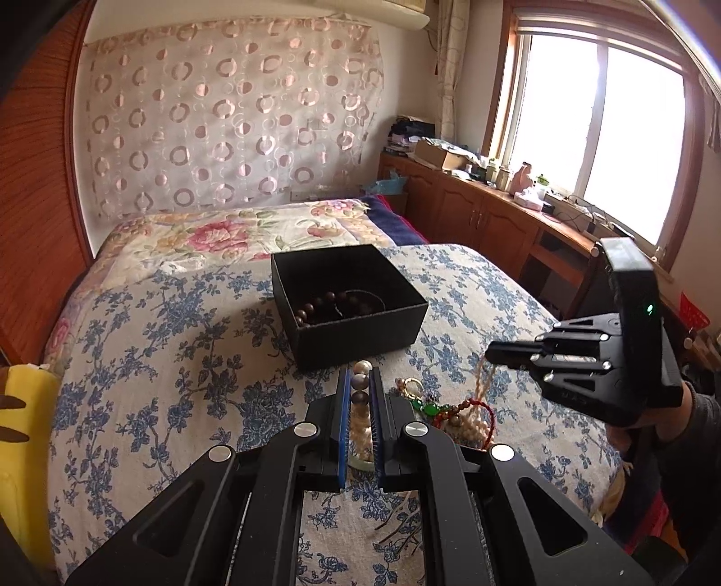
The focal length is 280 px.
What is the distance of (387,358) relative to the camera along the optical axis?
276 millimetres

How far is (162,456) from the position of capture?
0.15m

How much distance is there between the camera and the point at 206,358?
0.24 metres

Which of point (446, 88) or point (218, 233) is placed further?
point (446, 88)

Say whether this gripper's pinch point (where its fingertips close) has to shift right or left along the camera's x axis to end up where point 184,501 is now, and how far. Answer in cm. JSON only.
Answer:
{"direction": "left", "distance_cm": 4.2}

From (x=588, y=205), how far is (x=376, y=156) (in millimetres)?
1692

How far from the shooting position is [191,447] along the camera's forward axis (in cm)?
16.8

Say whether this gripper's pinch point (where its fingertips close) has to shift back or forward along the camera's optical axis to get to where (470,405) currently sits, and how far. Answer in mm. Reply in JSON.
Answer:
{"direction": "forward", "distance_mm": 88}

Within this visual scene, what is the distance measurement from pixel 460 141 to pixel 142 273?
7.390ft

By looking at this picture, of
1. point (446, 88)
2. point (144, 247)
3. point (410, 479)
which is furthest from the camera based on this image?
point (446, 88)

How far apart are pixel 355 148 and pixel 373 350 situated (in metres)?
2.15

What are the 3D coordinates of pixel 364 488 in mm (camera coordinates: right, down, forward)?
(3, 132, 171)

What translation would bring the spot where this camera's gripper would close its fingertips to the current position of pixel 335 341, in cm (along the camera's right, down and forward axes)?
(-2.1, -0.5, 10.5)

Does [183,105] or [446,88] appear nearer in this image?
[183,105]

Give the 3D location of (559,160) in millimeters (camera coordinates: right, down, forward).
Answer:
(1309, -959, 1279)

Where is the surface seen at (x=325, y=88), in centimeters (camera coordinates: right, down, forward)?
(-25.4, -160.4, 156.3)

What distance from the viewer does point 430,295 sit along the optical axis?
14.88 inches

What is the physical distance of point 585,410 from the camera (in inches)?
5.17

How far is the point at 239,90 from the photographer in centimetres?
132.8

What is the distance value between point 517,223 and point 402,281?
4.164ft

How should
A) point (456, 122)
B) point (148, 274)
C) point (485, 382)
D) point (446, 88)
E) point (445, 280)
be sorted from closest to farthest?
1. point (485, 382)
2. point (445, 280)
3. point (148, 274)
4. point (446, 88)
5. point (456, 122)

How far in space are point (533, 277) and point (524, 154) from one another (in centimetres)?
96.7

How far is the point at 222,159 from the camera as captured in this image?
63.11 inches

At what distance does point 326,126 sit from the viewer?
1.77m

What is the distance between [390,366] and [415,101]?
248.7cm

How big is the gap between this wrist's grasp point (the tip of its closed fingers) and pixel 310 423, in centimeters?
5.5

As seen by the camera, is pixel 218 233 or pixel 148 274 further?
pixel 218 233
